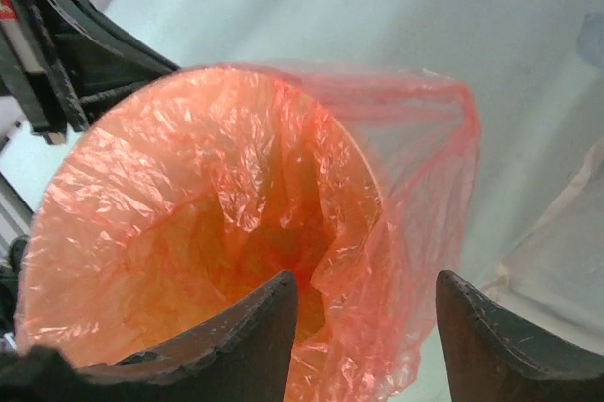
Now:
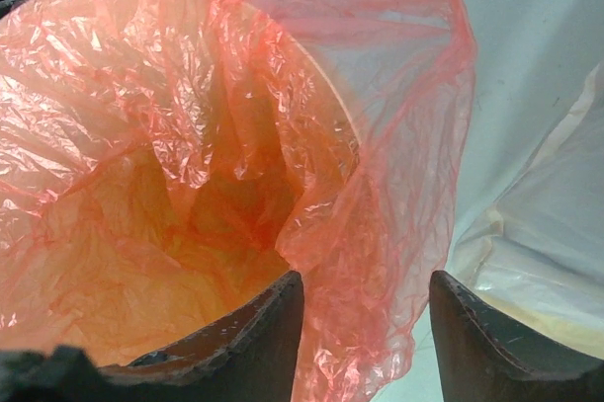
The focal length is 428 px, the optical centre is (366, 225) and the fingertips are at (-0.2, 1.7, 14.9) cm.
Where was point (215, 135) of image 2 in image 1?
[269, 189]
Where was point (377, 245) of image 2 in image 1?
[393, 276]
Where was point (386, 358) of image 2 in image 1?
[397, 368]
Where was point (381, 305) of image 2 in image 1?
[395, 324]
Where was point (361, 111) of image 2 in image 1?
[384, 174]
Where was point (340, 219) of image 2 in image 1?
[364, 257]
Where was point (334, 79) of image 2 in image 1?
[365, 149]
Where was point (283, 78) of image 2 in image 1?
[326, 147]
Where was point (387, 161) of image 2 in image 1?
[404, 213]
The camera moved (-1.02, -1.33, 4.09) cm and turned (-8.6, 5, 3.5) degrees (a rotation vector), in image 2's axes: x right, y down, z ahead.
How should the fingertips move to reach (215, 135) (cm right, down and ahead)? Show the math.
Match in image 1: (269, 189)
Lens distortion: small
Corrected for the turn = (269, 189) rotated by (8.6, -5, -3.5) degrees = (222, 129)
Disparity in x = 222 - 215 = 7 px, too small to triangulate
Depth by eye: about 21.4 cm
Right of the camera = (x - centre x) * depth / focal length = (215 - 366) * 21.4 / 428 = -7.5 cm
Down from the camera = (y - centre y) * depth / focal length = (135 - 225) * 21.4 / 428 = -4.5 cm
From the fingertips = (right, down, depth) - fingertips = (-7.5, -4.5, 21.4) - (-0.2, 1.7, 14.9) = (-7.3, -6.2, 6.5) cm
Would the fingertips close on that exact spot? no
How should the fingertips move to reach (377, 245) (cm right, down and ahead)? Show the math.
Match in image 1: (393, 276)
Lens distortion: small
Corrected for the turn = (393, 276) rotated by (8.6, -5, -3.5) degrees = (357, 211)
Disparity in y = 211 - 245 = -34 px
Pixels from centre = 211 - 225 = -14 px
Depth = (focal length * move down - pixels from centre * move ahead) / disparity = (428 * (-1.33) - (-14) * 4.09) / (-34) = (-569.24 - (-57.26)) / (-34) = -511.98 / (-34) = 15.1 cm
Right of the camera = (x - centre x) * depth / focal length = (377 - 366) * 15.1 / 428 = 0.4 cm
Down from the camera = (y - centre y) * depth / focal length = (245 - 225) * 15.1 / 428 = 0.7 cm
From the fingertips = (right, down, depth) - fingertips = (0.4, 0.7, 15.1) - (-0.2, 1.7, 14.9) = (0.6, -1.0, 0.2) cm
Would the fingertips close on that exact spot? maybe
